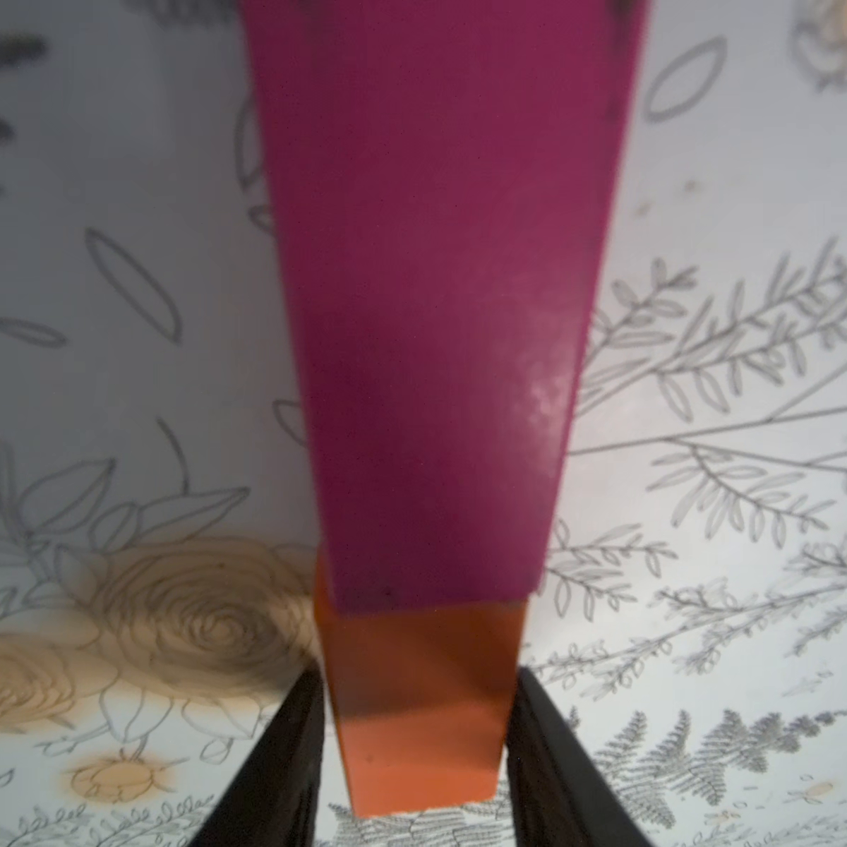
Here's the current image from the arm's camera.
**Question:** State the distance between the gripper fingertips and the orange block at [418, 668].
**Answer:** about 1.1 in

